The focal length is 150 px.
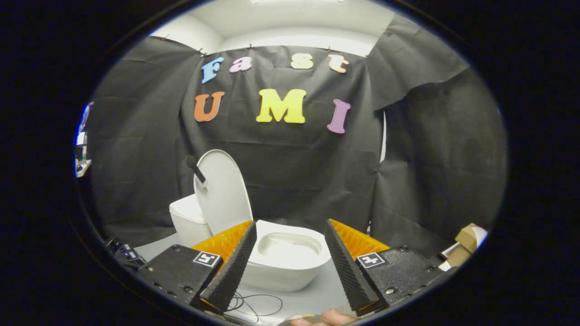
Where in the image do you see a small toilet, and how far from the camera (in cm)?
(281, 262), 39.8 cm

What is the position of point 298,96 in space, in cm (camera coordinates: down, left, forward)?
(-63.8, -3.4, 105.7)

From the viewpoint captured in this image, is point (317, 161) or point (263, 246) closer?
point (263, 246)

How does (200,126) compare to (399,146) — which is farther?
(200,126)

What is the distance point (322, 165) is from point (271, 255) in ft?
2.82

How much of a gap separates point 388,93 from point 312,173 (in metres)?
0.91

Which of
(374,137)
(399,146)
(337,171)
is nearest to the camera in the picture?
(399,146)

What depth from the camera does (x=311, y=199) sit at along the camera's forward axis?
1200 mm

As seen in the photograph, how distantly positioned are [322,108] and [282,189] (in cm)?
81.8

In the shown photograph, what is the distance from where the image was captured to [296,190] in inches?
46.97

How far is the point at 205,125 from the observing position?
45.63 inches

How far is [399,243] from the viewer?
53.2cm

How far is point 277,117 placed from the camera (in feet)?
3.57

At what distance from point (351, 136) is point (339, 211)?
71.7 cm

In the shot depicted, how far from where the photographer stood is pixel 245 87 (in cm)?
108.8

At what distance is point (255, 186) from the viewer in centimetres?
120.8

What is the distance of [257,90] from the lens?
108.2 cm

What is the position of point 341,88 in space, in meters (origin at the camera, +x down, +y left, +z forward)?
(-0.749, -0.406, 1.031)
